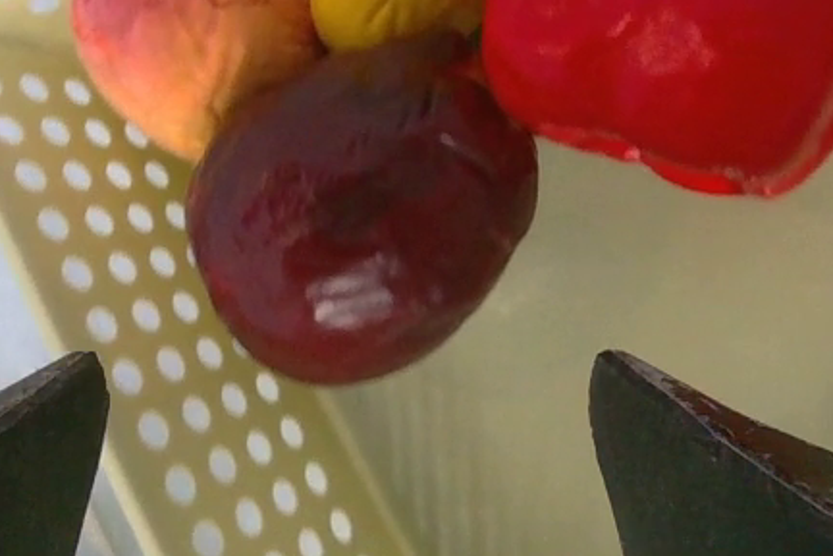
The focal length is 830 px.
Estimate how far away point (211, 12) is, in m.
0.203
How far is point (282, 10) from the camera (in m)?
0.212
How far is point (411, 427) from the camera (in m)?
0.245
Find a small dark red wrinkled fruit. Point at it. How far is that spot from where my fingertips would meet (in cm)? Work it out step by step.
Where the fingertips would meet: at (346, 373), depth ≈ 14.9 cm
Small dark red wrinkled fruit: at (363, 186), depth ≈ 17.3 cm
Forward = object depth - fingertip depth = 17.3 - 14.9 = 2.4 cm
Right of the fingertips ≈ 0.3 cm
Down from the fingertips ≈ -3.6 cm
Distance = √(forward² + right² + down²) = √(2.4² + 0.3² + (-3.6)²) = 4.3 cm
